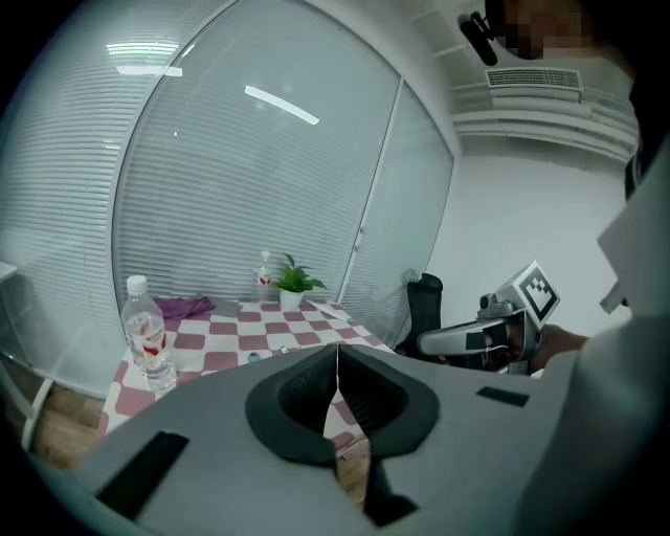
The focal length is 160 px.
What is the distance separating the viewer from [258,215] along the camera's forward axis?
23.02 inches

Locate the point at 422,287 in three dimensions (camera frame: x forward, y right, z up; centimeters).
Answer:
(142.3, 84.4, -19.4)

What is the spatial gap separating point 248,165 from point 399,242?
1073 millimetres

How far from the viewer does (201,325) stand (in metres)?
0.39

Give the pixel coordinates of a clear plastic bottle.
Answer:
(147, 339)

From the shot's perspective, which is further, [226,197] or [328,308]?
[328,308]

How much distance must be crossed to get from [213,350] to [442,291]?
1.84 meters

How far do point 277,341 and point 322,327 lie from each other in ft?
0.67

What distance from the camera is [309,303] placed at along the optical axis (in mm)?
781

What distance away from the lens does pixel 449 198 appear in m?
1.45

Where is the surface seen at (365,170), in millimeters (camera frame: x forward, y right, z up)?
(789, 166, 544)

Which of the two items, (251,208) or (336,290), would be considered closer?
(251,208)

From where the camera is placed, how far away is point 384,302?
4.280 feet

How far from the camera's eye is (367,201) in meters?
0.85

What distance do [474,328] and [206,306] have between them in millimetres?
695

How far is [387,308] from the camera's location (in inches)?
53.96

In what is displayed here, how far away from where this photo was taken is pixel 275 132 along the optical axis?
500 mm
